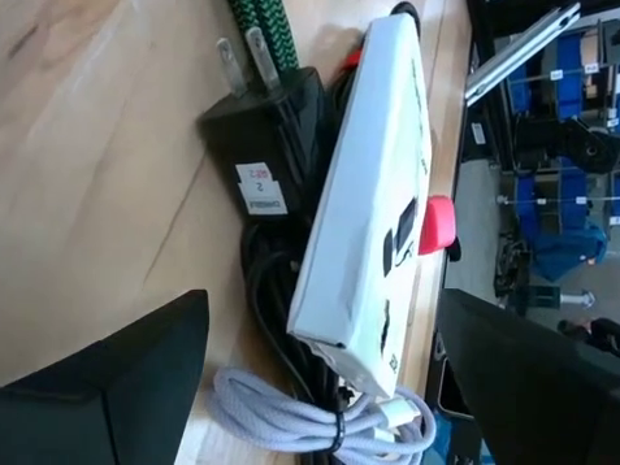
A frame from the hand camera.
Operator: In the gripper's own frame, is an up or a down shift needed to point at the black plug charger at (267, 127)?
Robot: Go up.
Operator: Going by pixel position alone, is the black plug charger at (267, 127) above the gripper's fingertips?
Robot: Yes.
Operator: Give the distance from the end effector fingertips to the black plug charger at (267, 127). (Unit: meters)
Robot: About 0.052m from the black plug charger at (267, 127).
